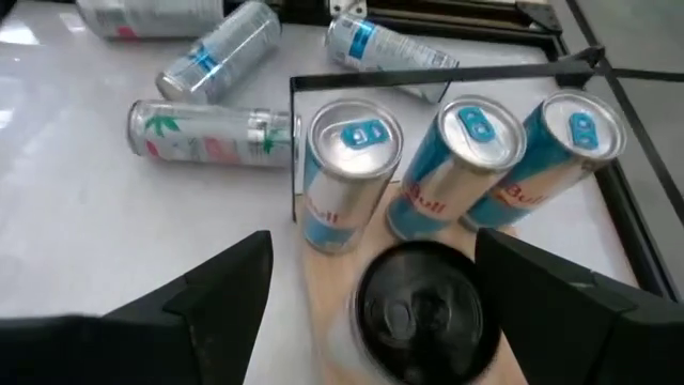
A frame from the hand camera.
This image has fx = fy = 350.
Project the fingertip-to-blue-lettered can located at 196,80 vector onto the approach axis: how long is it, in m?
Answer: Around 0.274 m.
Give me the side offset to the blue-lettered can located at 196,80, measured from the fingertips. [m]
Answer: Left by 0.157 m.
